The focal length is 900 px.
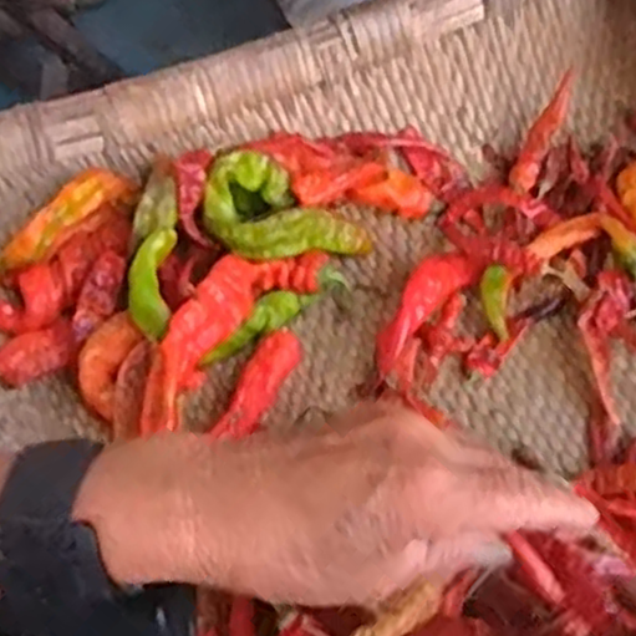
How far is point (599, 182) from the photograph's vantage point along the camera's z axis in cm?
64.0

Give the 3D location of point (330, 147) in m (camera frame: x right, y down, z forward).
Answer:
(0.011, -0.123, 0.656)

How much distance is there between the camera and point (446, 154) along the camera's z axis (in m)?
0.671

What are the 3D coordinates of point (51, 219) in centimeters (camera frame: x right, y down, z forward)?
(-16.0, -6.0, 56.9)

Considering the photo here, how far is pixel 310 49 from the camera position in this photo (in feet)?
2.117

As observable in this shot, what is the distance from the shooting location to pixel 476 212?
66.2 centimetres

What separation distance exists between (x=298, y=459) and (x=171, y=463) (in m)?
0.043

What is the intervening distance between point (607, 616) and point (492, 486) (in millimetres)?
70

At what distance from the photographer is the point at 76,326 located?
0.561m

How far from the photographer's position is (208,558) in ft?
0.964

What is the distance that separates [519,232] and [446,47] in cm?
15.7

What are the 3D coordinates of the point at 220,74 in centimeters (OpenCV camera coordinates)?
(-6.5, -16.8, 63.2)

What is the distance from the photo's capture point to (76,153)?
2.038 ft

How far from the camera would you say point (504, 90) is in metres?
0.698

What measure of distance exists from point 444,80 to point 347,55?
0.258 ft

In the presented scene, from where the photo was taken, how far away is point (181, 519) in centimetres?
29.4
